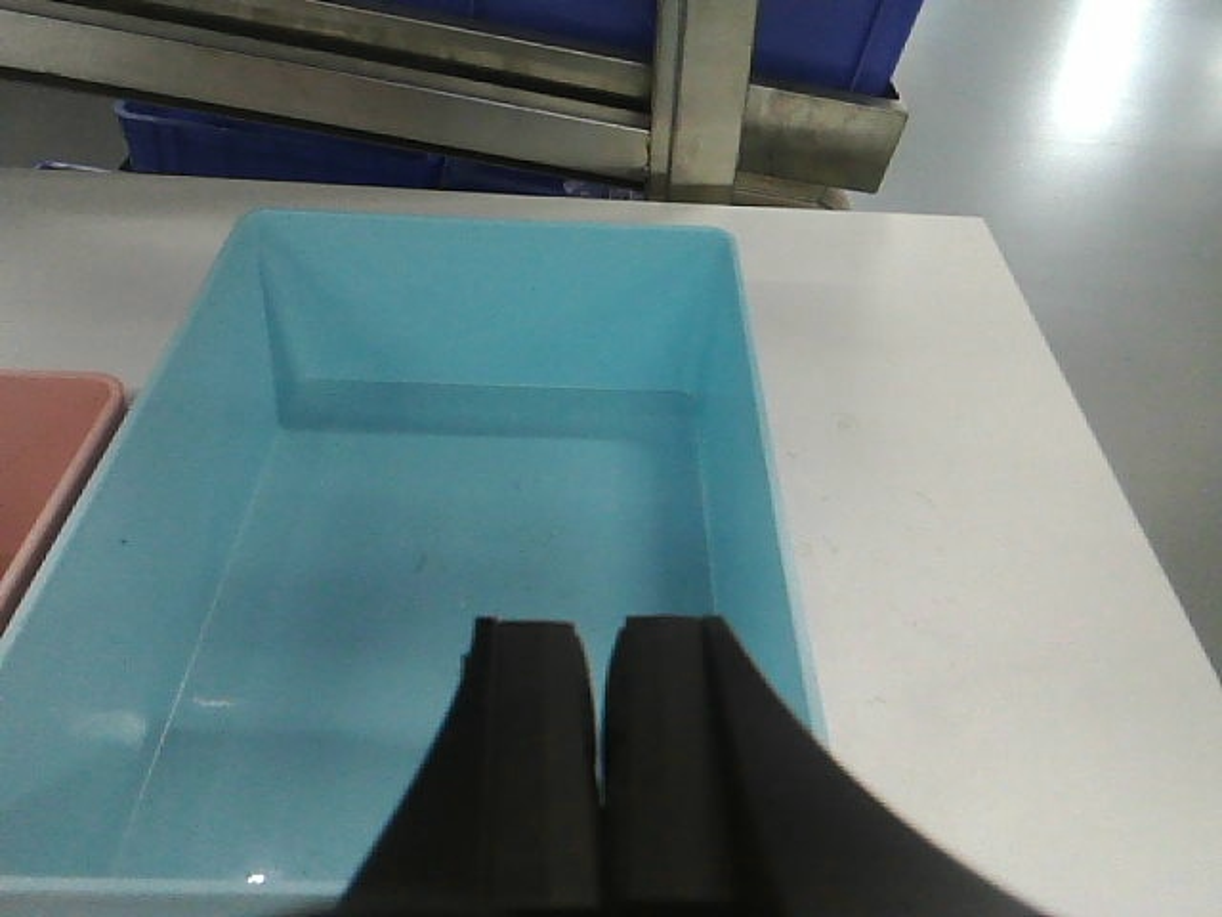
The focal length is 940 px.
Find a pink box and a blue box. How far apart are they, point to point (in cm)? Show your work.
Pink box: pixel (62, 419), depth ≈ 36.9 cm
Blue box: pixel (409, 428), depth ≈ 48.7 cm
Difference across the image ≈ 10.9 cm
Depth difference = 48.7 − 36.9 = 11.8 cm
Straight-line distance = √(difference across the image² + depth difference²) = √(10.9² + 11.8²) = 16.1 cm
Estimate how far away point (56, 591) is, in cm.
29.9
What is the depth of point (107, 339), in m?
0.53
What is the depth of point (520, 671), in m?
0.10
